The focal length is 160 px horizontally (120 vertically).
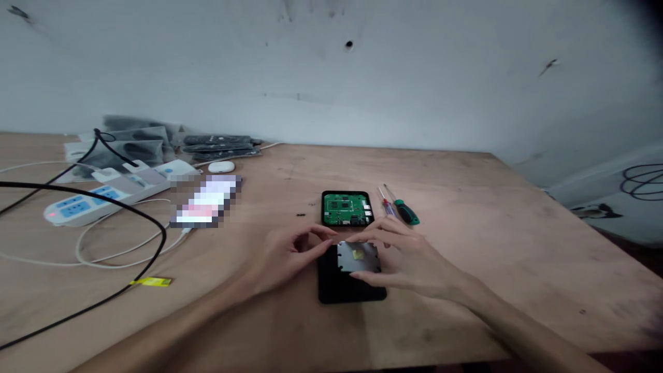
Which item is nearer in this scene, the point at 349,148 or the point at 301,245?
the point at 301,245

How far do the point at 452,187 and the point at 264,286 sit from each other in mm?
522

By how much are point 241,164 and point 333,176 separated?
0.855 ft

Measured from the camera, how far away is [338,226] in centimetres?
33.7

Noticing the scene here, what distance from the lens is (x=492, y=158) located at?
0.61m

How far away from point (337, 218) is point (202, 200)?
299 millimetres

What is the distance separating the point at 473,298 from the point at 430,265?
61 millimetres

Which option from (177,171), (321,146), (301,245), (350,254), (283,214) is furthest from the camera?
(321,146)

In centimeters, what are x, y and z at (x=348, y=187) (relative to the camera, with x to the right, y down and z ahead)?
(4.6, 0.0, 41.9)

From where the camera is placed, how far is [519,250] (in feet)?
1.08

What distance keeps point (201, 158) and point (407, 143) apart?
627 mm

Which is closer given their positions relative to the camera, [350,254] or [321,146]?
[350,254]

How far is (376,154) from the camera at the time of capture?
0.54 m

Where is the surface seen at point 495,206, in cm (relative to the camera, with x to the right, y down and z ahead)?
(42.1, 6.3, 41.6)

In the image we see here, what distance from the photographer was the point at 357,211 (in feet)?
1.18

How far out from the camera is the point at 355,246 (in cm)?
25.5

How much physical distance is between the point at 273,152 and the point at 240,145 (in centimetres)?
9.0

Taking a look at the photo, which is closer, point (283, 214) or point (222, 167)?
point (283, 214)

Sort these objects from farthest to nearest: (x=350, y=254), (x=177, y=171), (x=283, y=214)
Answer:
(x=177, y=171) → (x=283, y=214) → (x=350, y=254)

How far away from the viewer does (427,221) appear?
368 mm

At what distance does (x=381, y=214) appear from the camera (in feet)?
1.21

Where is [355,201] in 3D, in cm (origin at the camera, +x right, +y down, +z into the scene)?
(5.8, 4.1, 38.0)

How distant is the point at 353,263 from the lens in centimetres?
23.5
